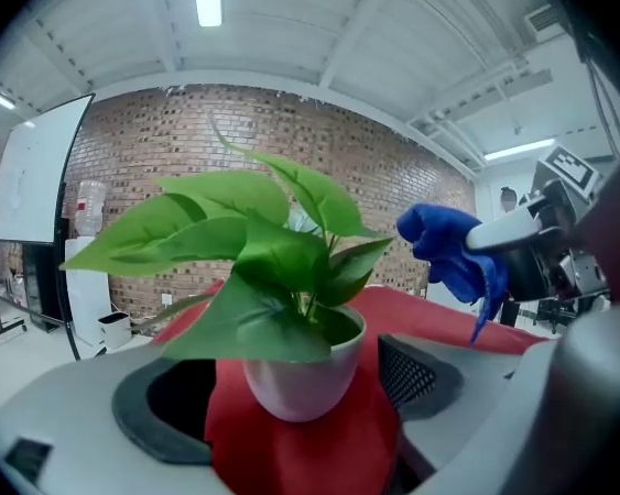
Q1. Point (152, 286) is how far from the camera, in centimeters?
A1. 113.4

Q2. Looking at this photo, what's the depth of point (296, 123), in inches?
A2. 60.8

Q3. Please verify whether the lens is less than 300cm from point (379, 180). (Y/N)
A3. Y

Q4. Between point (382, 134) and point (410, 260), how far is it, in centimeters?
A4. 172.0

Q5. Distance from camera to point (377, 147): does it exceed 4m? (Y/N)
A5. N

